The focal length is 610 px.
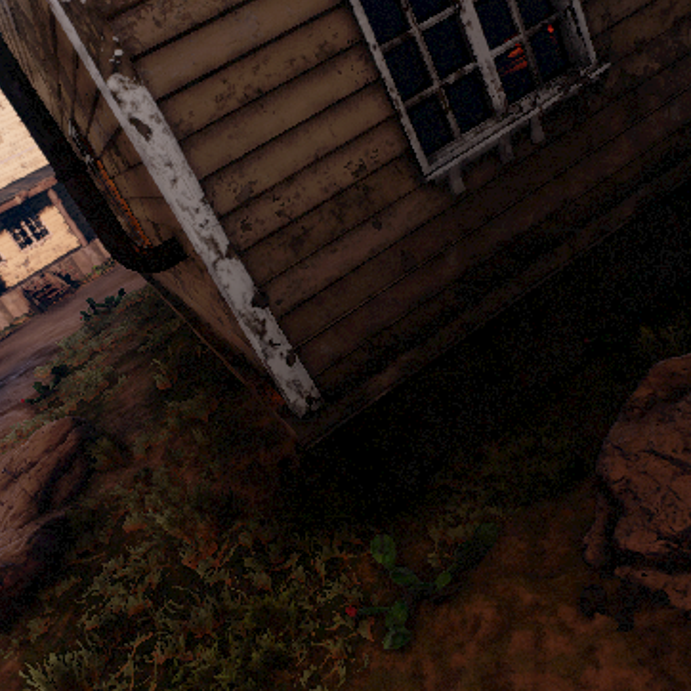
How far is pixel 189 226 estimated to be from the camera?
10.2ft

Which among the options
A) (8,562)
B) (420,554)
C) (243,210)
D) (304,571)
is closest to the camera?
(243,210)

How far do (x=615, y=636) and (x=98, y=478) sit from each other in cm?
542

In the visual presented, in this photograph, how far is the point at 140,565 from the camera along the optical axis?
4.78 metres

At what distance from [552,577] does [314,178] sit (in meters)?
2.44

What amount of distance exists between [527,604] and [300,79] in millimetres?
2935

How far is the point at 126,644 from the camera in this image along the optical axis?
4053mm

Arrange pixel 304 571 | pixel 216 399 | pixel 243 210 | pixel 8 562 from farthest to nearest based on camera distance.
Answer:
pixel 216 399, pixel 8 562, pixel 304 571, pixel 243 210

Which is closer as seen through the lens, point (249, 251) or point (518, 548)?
point (249, 251)

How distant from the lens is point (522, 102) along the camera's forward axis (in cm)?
380

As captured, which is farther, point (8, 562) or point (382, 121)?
point (8, 562)

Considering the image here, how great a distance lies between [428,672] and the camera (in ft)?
10.2

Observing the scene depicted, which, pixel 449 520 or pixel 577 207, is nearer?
pixel 449 520

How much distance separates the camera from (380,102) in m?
3.39

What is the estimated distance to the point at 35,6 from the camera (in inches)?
137

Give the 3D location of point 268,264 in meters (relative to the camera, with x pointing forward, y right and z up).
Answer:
(3.32, -0.44, 0.45)

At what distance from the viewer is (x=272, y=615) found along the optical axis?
381cm

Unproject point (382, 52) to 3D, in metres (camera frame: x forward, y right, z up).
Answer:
(3.39, 0.20, 1.65)

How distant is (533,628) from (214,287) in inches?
97.7

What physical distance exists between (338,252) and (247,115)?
900mm

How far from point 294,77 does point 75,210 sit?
77.5 ft

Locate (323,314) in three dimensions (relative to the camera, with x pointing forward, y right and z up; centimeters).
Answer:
(353, -14, 19)

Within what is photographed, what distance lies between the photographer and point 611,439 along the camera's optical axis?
3676 millimetres
